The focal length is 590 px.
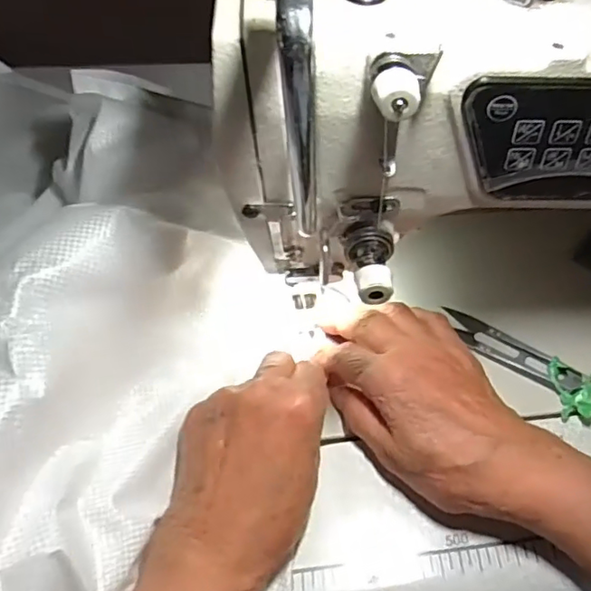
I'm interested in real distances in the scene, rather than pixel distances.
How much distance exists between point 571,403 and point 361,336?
13.4 cm

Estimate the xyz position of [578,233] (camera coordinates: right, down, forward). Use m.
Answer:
(0.214, -0.046, 0.412)

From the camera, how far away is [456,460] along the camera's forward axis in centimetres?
29.1

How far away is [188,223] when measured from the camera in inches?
13.13

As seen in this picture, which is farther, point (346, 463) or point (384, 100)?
point (346, 463)

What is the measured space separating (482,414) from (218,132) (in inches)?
7.54

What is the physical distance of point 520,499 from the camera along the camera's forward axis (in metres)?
0.280

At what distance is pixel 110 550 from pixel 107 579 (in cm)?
1.1

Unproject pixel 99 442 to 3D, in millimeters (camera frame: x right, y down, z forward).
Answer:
(-89, 68, 306)

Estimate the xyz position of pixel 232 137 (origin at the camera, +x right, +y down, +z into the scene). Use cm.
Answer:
(-2.3, -6.3, 23.8)

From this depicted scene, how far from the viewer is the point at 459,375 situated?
0.318 metres

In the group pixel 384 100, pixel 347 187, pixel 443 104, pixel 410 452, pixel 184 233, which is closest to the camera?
pixel 384 100

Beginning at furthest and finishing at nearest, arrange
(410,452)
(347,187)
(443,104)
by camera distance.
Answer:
(410,452) > (347,187) > (443,104)

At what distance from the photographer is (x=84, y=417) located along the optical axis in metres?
0.303

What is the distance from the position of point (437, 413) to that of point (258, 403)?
0.298 ft

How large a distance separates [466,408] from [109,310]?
18.8cm

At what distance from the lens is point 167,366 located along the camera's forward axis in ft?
1.114

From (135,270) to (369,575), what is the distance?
197 millimetres

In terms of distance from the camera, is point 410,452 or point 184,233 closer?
point 410,452

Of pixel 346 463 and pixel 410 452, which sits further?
pixel 346 463

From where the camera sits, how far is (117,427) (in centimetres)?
31.5

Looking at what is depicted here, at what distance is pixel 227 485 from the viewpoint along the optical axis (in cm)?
28.6

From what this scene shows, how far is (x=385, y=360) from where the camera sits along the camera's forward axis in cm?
32.1
